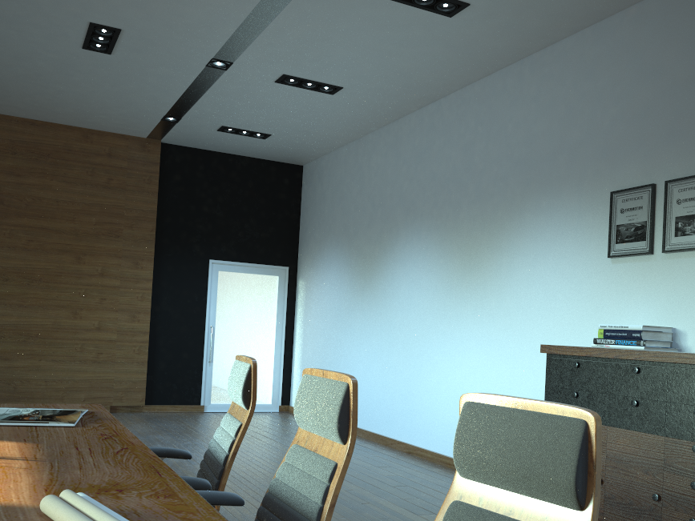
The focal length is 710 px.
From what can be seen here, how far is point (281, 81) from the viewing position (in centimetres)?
726

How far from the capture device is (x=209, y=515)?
5.39ft

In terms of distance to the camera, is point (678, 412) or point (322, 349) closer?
point (678, 412)

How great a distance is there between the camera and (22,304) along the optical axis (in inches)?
351

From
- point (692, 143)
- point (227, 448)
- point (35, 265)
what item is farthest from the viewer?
point (35, 265)

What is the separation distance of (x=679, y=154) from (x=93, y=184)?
7223 millimetres

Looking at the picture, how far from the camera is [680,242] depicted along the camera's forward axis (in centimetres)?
462

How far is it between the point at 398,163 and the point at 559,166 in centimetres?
267

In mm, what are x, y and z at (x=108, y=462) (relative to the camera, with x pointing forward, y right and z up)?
(2196, -750, -636)

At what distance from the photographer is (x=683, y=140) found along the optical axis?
472cm

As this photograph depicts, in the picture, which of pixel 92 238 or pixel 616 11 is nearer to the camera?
pixel 616 11

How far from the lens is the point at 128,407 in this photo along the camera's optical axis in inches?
372

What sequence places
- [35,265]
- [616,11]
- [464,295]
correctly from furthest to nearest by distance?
[35,265], [464,295], [616,11]

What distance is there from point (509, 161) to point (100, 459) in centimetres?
492

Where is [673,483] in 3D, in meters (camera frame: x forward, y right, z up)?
(3.63, 1.71, -1.17)

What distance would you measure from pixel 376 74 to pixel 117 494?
18.7 ft

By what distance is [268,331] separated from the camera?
10437 millimetres

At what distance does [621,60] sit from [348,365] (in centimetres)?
493

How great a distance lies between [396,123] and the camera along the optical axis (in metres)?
8.32

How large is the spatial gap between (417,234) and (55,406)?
15.8ft

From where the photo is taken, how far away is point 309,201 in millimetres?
10481

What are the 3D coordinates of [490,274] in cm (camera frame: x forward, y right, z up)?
(643, 129, -13)

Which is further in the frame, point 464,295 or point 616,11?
point 464,295
